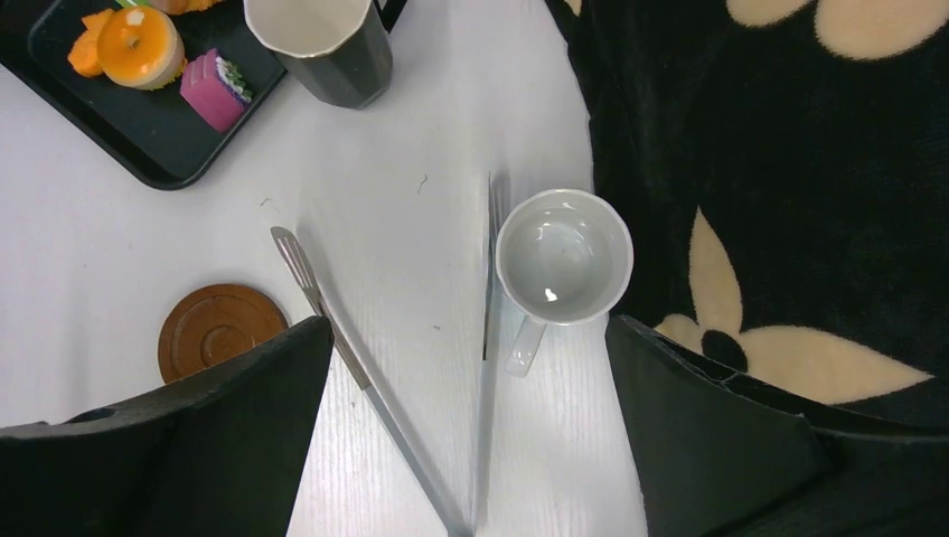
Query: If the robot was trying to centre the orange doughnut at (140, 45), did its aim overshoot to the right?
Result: Yes
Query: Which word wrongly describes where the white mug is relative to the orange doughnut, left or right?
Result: Left
